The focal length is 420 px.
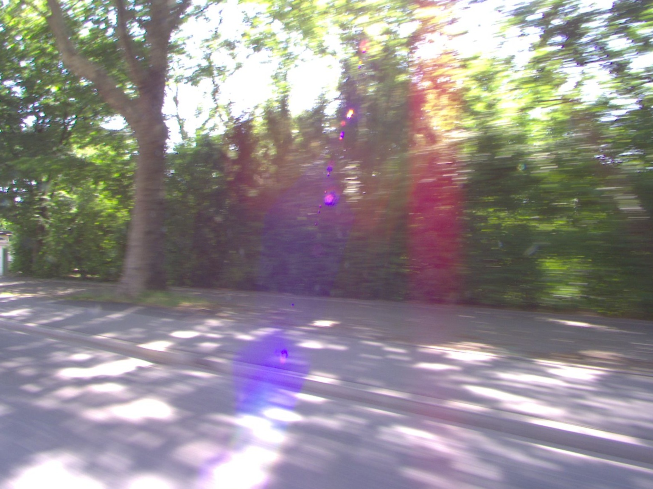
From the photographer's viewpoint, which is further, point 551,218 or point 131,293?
point 131,293

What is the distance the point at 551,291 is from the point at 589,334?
2028mm

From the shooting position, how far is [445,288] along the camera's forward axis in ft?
33.4

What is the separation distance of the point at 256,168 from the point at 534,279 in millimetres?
8626

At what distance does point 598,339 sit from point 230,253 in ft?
33.1

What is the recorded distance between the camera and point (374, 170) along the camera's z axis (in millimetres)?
12549

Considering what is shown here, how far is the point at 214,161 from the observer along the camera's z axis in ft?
44.4

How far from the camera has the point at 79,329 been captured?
7.40 meters

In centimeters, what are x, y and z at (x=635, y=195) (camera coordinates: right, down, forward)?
(575, -88, 811)

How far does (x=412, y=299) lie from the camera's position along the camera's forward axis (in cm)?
1100

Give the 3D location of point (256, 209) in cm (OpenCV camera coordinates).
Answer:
(-217, -105, 1277)

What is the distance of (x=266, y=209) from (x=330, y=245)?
8.09 ft

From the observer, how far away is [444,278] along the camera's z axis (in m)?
9.85

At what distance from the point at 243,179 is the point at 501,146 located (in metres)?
7.89

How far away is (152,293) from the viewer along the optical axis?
980 centimetres

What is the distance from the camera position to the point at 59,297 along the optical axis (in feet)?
37.4

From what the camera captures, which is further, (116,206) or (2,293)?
(116,206)

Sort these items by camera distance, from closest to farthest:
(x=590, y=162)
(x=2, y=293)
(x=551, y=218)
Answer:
(x=590, y=162)
(x=551, y=218)
(x=2, y=293)

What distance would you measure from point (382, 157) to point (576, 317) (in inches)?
276

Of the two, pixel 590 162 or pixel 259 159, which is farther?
pixel 259 159

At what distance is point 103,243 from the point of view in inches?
649

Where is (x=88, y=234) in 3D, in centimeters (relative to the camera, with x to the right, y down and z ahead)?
(-998, -40, 1690)

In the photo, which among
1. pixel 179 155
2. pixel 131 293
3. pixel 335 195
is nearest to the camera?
pixel 131 293
